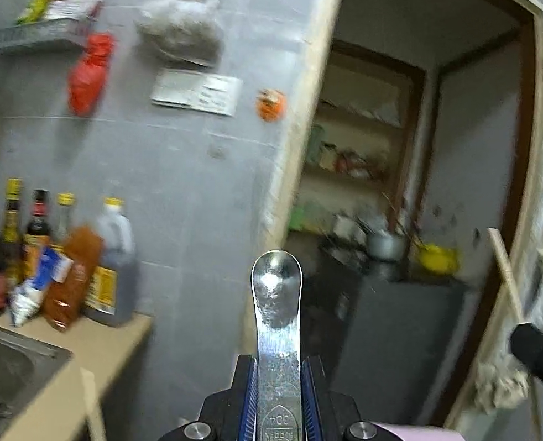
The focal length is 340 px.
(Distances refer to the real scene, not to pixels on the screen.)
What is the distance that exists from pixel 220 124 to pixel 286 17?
0.968 ft

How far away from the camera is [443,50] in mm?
1743

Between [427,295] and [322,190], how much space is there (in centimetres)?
107.1

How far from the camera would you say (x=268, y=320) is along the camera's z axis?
0.13 m

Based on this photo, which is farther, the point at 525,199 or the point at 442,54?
the point at 442,54

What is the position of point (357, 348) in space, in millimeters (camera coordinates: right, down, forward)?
(310, 452, 1130)

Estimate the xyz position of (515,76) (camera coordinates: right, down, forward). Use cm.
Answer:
(99.8, -66.2, 107.0)

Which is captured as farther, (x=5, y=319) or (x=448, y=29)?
(x=448, y=29)

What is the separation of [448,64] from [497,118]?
0.67 m

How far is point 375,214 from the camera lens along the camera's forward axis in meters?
2.07

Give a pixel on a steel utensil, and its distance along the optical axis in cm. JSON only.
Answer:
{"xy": [280, 336], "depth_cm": 12.1}

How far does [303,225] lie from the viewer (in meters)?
1.99

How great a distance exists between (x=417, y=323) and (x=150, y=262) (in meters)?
0.97

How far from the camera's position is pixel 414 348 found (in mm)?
1164

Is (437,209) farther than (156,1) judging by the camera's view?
Yes

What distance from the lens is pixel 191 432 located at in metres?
0.07

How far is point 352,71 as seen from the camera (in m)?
2.03

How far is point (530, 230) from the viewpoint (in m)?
0.76
